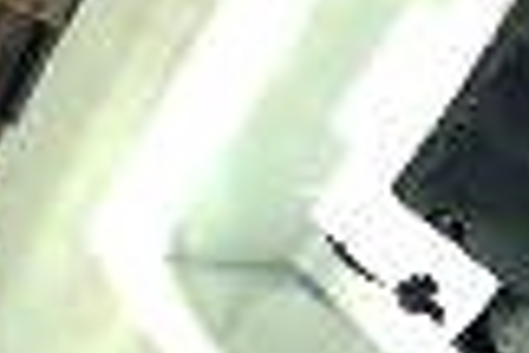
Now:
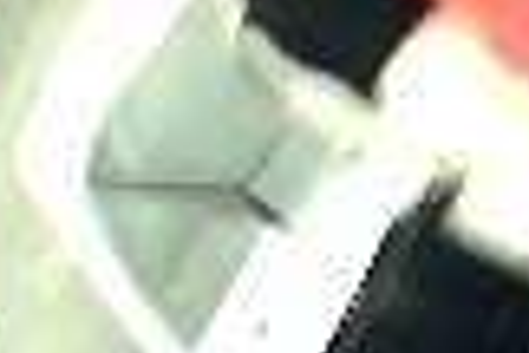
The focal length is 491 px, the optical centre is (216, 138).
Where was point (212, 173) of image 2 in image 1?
[264, 252]
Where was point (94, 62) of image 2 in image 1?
[162, 159]
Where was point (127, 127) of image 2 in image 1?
[197, 217]
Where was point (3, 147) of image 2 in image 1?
[65, 232]
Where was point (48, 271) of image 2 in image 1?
out of view
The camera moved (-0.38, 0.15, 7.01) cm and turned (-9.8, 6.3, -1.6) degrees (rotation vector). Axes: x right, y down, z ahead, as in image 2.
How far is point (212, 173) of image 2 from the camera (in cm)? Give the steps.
In image 1: (264, 252)
Lens distortion: small
Without the rotation = (264, 252) rotated by (9.8, -6.3, 1.6) degrees = (207, 166)
Disparity in y = 166 - 173 = -7 px, too small to triangulate
Depth ≈ 29.8 cm
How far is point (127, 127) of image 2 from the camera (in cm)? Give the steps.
In image 1: (197, 217)
Lens distortion: small
Without the rotation = (197, 217) rotated by (9.8, -6.3, 1.6) degrees = (142, 131)
Disparity in x = 142 - 127 = 15 px
Pixels from centre = 142 - 216 = -74 px
Depth = (focal length × move right - pixels from centre × move ahead) / disparity = (491 × (-0.38) - (-74) × 7.01) / 15 = (-186.58 - (-518.74)) / 15 = 332.16 / 15 = 22.1 cm
